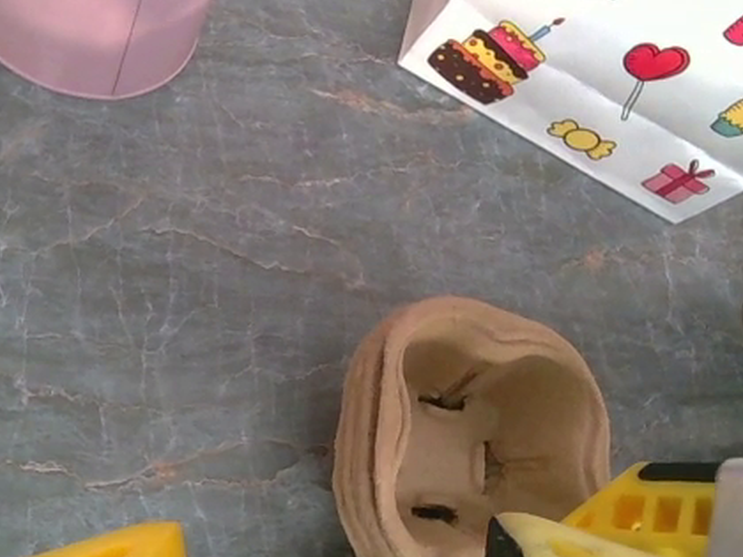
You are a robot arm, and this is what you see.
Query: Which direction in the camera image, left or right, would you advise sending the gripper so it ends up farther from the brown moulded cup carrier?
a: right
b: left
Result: b
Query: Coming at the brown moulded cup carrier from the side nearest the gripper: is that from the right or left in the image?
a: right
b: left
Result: b
